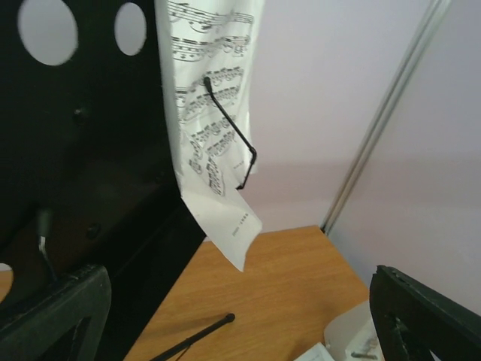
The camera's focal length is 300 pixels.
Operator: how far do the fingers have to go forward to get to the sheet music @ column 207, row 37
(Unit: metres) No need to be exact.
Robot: 0.13 metres
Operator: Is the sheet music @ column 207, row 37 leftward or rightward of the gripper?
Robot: left
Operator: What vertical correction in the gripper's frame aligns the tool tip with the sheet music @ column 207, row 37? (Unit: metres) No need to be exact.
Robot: up by 0.07 metres
